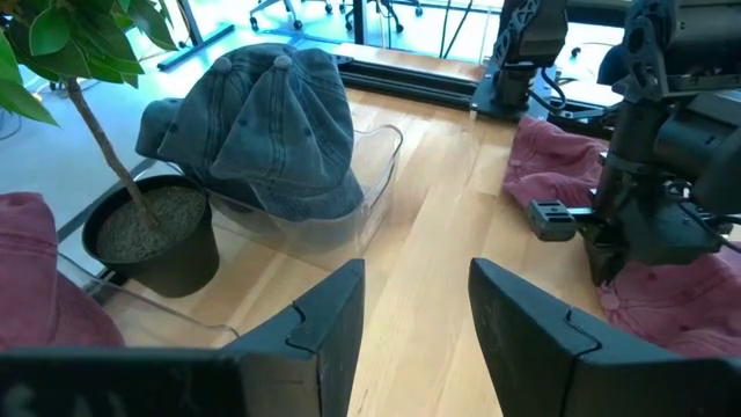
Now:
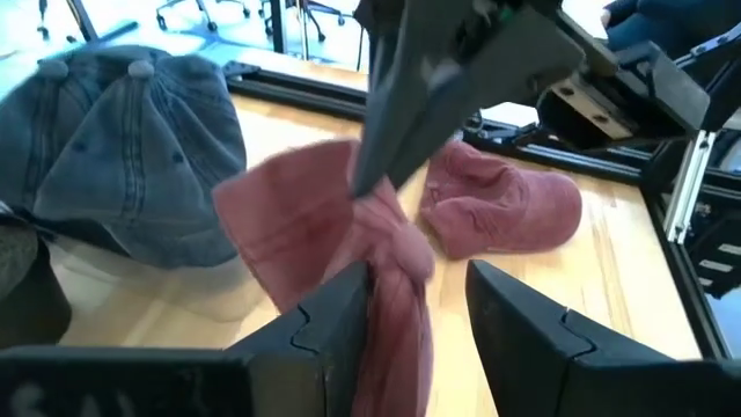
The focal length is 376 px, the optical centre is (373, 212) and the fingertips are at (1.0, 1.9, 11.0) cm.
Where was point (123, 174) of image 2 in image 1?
[270, 143]
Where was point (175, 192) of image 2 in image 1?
[305, 159]
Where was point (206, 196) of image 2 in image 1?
[325, 164]
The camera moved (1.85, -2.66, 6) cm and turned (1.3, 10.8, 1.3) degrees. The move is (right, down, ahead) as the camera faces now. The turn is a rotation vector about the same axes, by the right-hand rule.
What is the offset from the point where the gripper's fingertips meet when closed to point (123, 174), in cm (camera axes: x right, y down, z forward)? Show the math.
Match in image 1: (270, 143)
Lens distortion: small
Without the rotation = (270, 143) rotated by (-1.3, -10.8, -1.3) degrees = (188, 150)
Shift in x = 188 - 123 = 65 px
Pixels from centre = 188 - 373 = -185 px
Depth = (focal length · move right - pixels from centre · move ahead) / shift = (376 · 1.85 - (-185) · 6) / 65 = (695.6 - (-1110)) / 65 = 1805.6 / 65 = 27.8 cm
Right of the camera ≈ -18.7 cm
Down from the camera ≈ -2.9 cm
From the fingertips = (right, down, depth) - fingertips = (-18.7, -2.9, 27.8) - (1.0, 1.9, 11.0) = (-19.7, -4.8, 16.8) cm
If I closed now, would that point be between the fingertips? no
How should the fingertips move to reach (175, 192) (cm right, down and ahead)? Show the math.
Match in image 1: (305, 159)
Lens distortion: small
Without the rotation = (305, 159) rotated by (-1.3, -10.8, -1.3) degrees = (227, 168)
Shift in x = 227 - 175 = 52 px
Pixels from centre = 227 - 373 = -146 px
Depth = (focal length · move right - pixels from centre · move ahead) / shift = (376 · 1.85 - (-146) · 6) / 52 = (695.6 - (-876)) / 52 = 1571.6 / 52 = 30.2 cm
Right of the camera ≈ -16.1 cm
Down from the camera ≈ -1.6 cm
From the fingertips = (right, down, depth) - fingertips = (-16.1, -1.6, 30.2) - (1.0, 1.9, 11.0) = (-17.1, -3.5, 19.2) cm
If I closed now, would that point be between the fingertips? no
